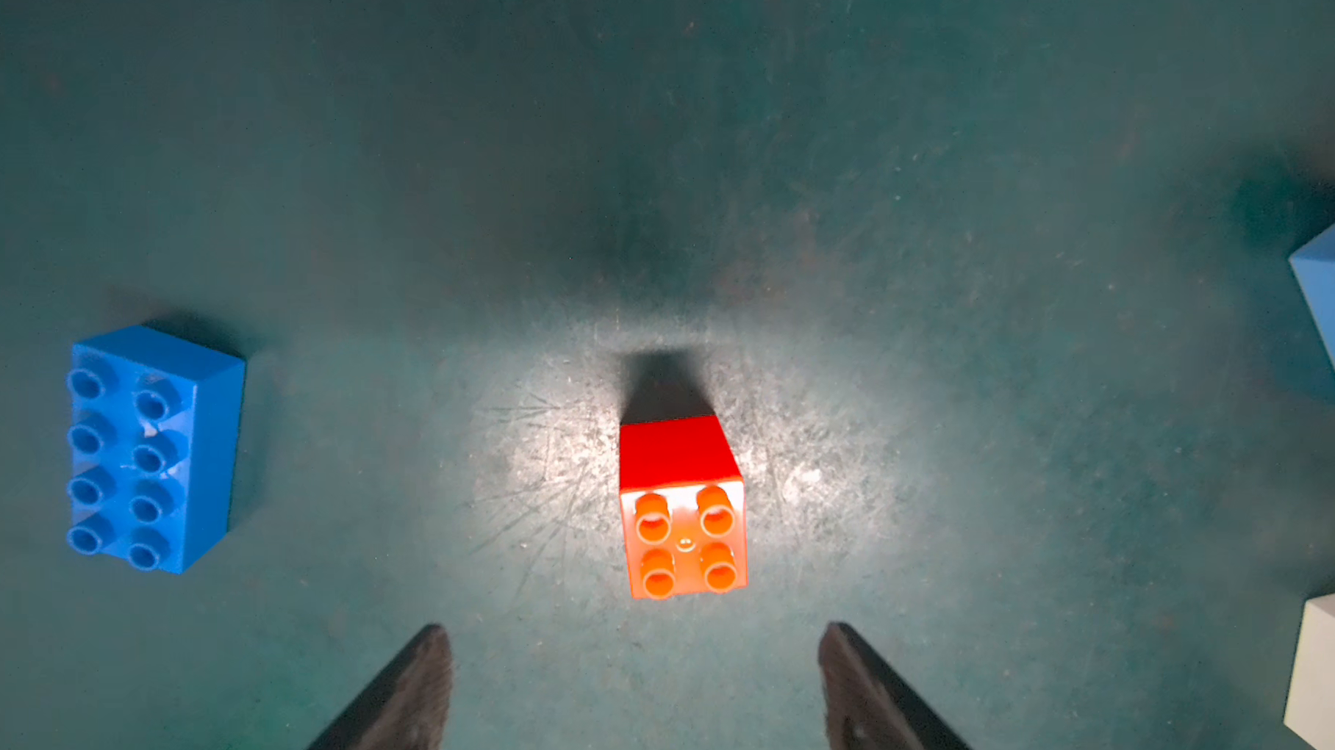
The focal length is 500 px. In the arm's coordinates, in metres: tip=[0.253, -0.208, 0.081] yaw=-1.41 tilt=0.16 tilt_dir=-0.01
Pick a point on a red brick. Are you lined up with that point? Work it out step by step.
Red brick: pixel (680, 517)
Spot straight below the gripper: (632, 553)
Offset right in the image ≈ 0.013 m
Offset up in the image ≈ 0.009 m
Image right, in the arm's axes = (cos(yaw), sin(yaw)) = (cos(-1.41), sin(-1.41)) = (0.160, -0.987)
Image up, in the arm's axes = (-sin(yaw), cos(yaw)) = (0.987, 0.160)
Move = offset right · image right + offset up · image up = 0.013 · (0.160, -0.987) + 0.009 · (0.987, 0.160) = (0.011, -0.011) m
Goal = tip + move = (0.253, -0.208) + (0.011, -0.011) = (0.264, -0.219) m
Length of the move = √(0.011² + (-0.011)²) = 0.016 m
Lined up (within 0.02 m)? 0.016 < 0.02, so yes
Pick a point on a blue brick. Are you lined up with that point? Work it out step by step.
Blue brick: pixel (151, 452)
Spot straight below the gripper: (632, 553)
Offset right in the image ≈ -0.136 m
Offset up in the image ≈ 0.018 m
Image right, in the arm's axes = (cos(yaw), sin(yaw)) = (cos(-1.41), sin(-1.41)) = (0.160, -0.987)
Image up, in the arm's axes = (-sin(yaw), cos(yaw)) = (0.987, 0.160)
Move = offset right · image right + offset up · image up = -0.136 · (0.160, -0.987) + 0.018 · (0.987, 0.160) = (-0.004, 0.137) m
Goal = tip + move = (0.253, -0.208) + (-0.004, 0.137) = (0.249, -0.071) m
Length of the move = √((-0.004)² + 0.137²) = 0.137 m
Lined up (within 0.02 m)? 0.137 ≥ 0.02, so no
